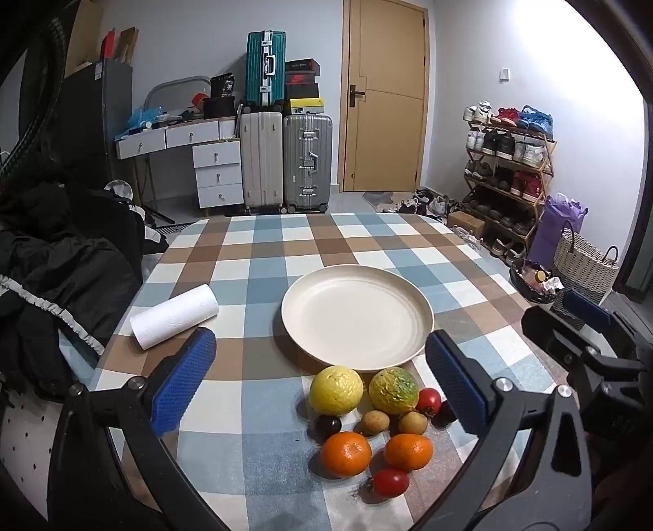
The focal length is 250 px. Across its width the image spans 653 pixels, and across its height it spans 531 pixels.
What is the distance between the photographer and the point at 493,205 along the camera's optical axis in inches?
69.13

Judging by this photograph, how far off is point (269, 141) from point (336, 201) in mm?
1105

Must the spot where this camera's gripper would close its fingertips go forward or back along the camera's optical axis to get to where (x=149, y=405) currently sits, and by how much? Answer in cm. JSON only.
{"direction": "back", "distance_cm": 7.2}

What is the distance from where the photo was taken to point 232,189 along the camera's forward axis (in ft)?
6.564

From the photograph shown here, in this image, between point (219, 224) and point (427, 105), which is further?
point (427, 105)

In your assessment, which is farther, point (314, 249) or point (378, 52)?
point (378, 52)

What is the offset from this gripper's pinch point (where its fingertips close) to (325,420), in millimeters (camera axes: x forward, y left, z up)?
(96, -6, -138)

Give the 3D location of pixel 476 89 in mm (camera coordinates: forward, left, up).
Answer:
(1811, -1647, 1766)

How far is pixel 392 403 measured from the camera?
22.4cm

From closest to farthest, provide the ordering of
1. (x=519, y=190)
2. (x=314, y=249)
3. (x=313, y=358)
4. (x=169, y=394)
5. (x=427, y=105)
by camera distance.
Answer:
(x=169, y=394)
(x=313, y=358)
(x=314, y=249)
(x=519, y=190)
(x=427, y=105)

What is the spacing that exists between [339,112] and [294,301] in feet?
8.285

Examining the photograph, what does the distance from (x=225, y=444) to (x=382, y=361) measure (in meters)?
0.233

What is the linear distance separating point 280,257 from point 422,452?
0.483 meters

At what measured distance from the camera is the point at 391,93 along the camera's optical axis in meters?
2.282

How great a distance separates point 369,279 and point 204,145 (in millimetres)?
1926

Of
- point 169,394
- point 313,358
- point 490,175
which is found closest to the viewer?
point 169,394

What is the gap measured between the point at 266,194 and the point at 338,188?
1.047 metres

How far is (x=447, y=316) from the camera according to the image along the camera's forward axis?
0.402 m

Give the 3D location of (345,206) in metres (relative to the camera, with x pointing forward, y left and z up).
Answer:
(2.584, -0.262, 0.534)

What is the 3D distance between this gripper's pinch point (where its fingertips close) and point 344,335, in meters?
0.249

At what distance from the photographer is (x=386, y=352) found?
0.340m

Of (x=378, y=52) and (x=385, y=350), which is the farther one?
(x=378, y=52)

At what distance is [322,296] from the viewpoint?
434 millimetres

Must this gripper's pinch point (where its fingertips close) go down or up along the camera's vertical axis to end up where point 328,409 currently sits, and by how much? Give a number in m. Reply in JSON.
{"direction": "down", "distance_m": 0.122}

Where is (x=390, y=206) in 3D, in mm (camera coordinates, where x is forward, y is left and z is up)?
(2636, -768, 550)

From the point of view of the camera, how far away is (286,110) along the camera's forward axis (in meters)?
1.837

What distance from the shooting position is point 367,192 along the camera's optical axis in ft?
9.546
